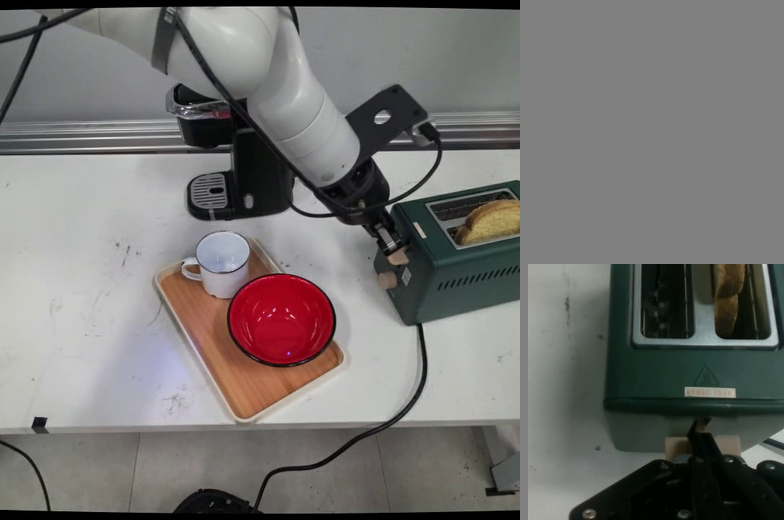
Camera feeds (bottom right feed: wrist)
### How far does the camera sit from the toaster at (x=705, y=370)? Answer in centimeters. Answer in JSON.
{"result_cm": 19.6}

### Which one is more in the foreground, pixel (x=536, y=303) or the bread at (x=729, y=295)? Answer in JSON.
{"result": "bread at (x=729, y=295)"}

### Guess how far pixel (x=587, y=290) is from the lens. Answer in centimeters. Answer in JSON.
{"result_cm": 40.6}

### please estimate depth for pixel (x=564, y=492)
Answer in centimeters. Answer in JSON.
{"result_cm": 32.3}

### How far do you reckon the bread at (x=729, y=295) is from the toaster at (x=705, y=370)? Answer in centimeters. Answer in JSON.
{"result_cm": 5.6}

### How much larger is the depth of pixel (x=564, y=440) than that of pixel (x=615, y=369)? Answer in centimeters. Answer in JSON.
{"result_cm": 14.6}

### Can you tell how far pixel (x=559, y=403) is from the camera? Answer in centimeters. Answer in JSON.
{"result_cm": 35.4}

